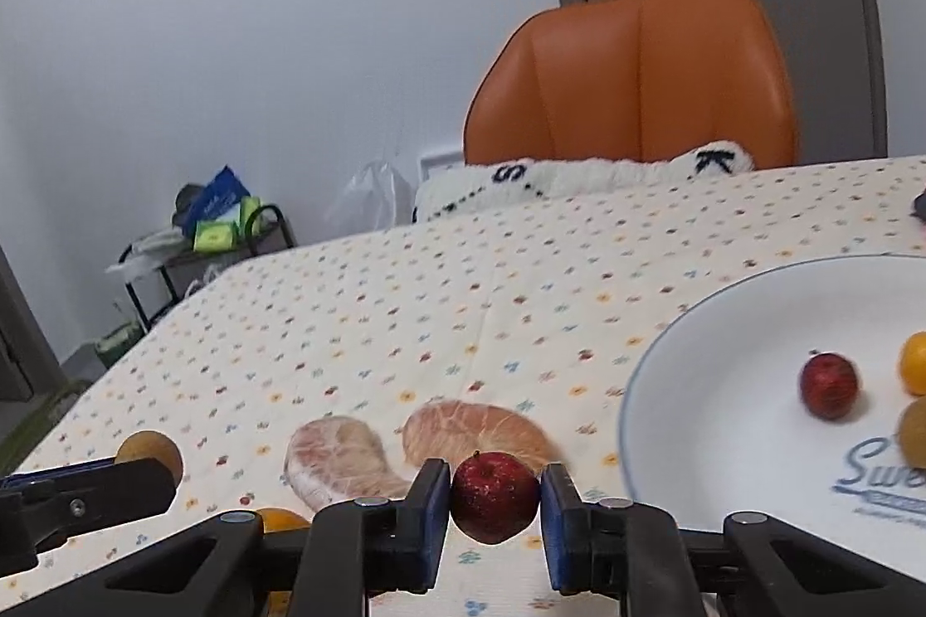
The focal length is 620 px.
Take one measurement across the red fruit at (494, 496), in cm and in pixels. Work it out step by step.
Physical size ≈ 2.0 cm
Edges: (494, 452), (494, 543)
Apparent size = 543 - 452 = 91 px
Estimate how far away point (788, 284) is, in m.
0.249
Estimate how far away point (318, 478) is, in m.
0.236
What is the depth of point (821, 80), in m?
1.454
